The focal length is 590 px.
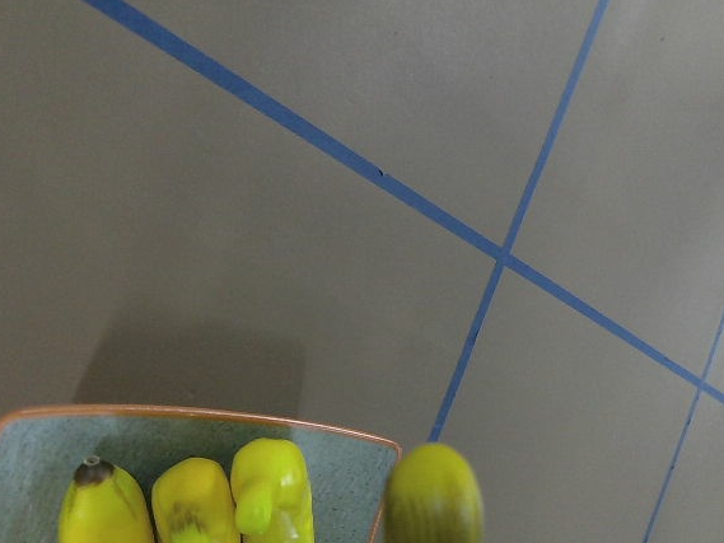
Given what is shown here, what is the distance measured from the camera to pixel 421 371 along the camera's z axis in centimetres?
42.5

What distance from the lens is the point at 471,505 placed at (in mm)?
153

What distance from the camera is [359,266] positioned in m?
0.377

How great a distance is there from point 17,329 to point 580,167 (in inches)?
16.66

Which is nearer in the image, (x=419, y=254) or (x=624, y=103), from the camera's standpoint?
(x=419, y=254)

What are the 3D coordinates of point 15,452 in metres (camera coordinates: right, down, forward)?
(-0.133, 0.069, 0.223)

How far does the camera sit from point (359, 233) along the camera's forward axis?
0.373m

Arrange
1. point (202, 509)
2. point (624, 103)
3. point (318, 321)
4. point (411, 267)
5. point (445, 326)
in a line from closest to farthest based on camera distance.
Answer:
point (202, 509) < point (318, 321) < point (411, 267) < point (445, 326) < point (624, 103)

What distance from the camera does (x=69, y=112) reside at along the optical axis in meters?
0.268

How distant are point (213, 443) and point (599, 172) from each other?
15.57 inches

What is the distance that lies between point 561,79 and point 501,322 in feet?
0.638

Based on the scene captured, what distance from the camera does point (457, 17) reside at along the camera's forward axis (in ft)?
1.287

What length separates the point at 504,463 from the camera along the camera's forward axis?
500 mm

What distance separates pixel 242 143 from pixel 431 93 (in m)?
0.139

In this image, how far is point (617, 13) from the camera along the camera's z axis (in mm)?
490

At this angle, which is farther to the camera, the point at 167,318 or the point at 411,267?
the point at 411,267

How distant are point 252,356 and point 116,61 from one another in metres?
0.170

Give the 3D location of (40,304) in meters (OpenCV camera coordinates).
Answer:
(-0.150, 0.015, 0.273)

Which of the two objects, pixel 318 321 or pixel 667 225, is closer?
pixel 318 321

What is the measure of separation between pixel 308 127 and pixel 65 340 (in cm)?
17.2

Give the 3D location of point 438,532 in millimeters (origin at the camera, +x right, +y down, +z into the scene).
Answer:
(19, 65, 146)

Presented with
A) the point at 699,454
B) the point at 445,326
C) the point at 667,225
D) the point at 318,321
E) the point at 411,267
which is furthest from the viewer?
the point at 699,454

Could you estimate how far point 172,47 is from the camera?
0.291 m
